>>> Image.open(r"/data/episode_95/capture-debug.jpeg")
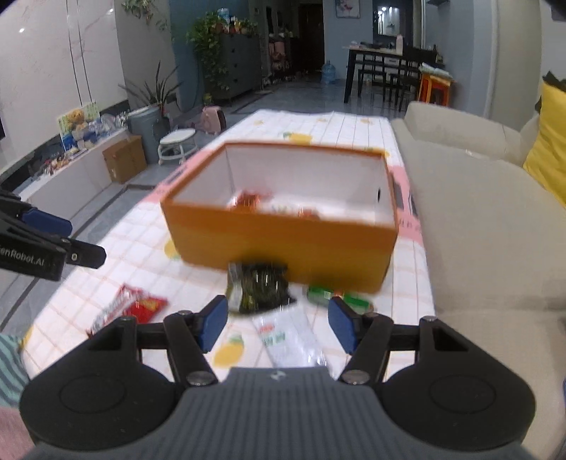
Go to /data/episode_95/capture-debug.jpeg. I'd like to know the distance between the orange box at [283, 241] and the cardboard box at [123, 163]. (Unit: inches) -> 63.9
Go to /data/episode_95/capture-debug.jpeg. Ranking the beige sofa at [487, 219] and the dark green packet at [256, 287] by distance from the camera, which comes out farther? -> beige sofa
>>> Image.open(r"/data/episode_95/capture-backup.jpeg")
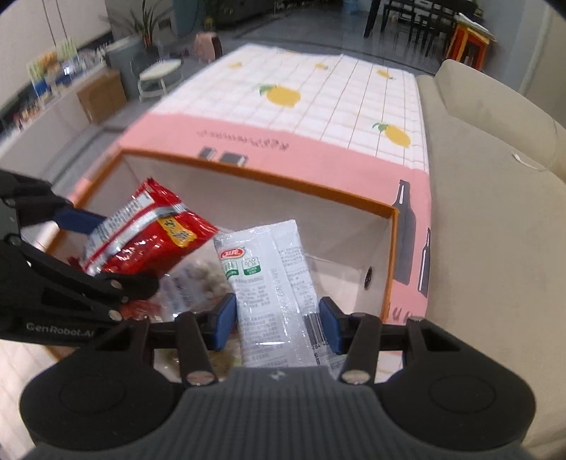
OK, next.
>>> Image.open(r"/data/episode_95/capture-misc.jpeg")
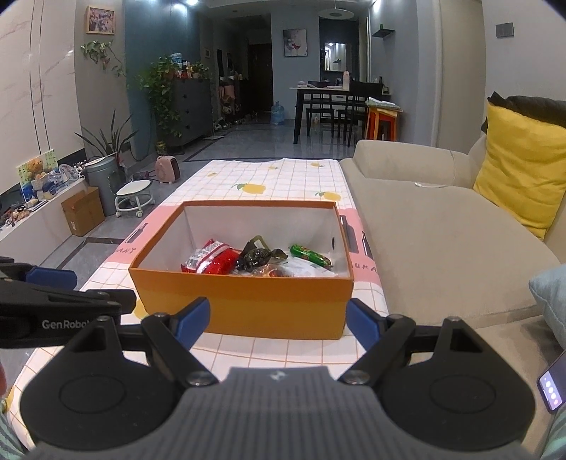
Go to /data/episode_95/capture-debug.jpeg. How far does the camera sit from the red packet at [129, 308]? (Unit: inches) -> 11.6
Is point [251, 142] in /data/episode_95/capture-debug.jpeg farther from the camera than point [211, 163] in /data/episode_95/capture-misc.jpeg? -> no
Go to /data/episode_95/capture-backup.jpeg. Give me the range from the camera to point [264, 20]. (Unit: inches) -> 94.4
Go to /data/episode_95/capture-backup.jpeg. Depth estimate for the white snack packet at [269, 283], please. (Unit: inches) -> 5.8
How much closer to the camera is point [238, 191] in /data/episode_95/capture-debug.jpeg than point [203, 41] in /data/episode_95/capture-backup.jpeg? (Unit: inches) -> 34.7
